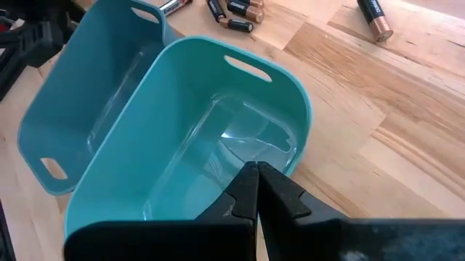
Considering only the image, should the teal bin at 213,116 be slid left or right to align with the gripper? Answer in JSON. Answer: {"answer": "right"}
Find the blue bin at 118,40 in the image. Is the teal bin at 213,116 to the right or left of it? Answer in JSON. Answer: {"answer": "right"}
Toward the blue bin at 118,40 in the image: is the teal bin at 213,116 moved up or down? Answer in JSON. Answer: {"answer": "up"}
